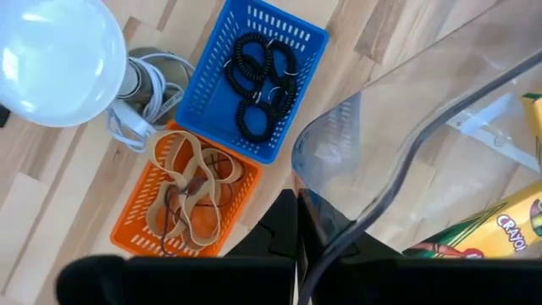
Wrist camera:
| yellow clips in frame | 0 |
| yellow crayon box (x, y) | (495, 224) |
